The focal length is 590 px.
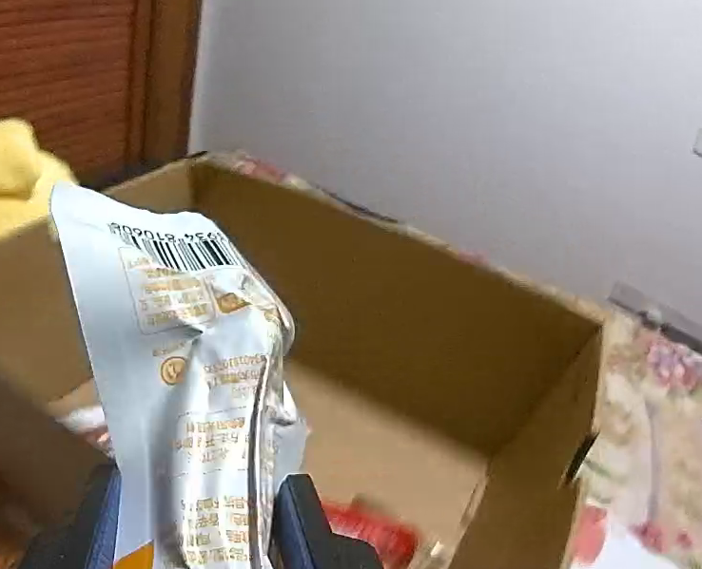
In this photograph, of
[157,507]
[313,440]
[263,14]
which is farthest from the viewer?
[263,14]

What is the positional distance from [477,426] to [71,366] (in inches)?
10.84

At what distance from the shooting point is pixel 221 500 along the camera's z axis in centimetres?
10.1

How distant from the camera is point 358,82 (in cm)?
205.2

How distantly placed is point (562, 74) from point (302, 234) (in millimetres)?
1693

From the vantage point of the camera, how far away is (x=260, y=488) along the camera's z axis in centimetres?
10.4

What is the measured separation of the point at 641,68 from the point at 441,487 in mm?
1778

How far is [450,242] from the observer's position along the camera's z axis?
215.8 centimetres

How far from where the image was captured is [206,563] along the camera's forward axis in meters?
0.094

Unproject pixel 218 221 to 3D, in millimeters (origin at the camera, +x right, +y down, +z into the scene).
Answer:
(-95, -46, 416)

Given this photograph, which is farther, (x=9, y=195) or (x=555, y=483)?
(x=9, y=195)

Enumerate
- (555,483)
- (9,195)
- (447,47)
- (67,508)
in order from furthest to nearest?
(447,47) > (9,195) > (555,483) > (67,508)

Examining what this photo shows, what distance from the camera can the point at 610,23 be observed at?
5.350 ft

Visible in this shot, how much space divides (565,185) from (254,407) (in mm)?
1990

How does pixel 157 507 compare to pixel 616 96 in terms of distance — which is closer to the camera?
pixel 157 507

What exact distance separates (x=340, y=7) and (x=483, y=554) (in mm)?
2025

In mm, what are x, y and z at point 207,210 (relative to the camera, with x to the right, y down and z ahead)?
(-103, -55, 418)

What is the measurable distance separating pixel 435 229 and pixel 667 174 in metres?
0.892

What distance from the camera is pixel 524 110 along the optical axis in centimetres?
186.7

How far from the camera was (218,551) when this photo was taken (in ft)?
0.313

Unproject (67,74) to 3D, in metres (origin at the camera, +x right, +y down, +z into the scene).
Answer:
(-0.537, -0.432, 1.012)

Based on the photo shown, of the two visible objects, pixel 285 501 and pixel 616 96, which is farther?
pixel 616 96

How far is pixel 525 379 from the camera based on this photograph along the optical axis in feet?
1.188
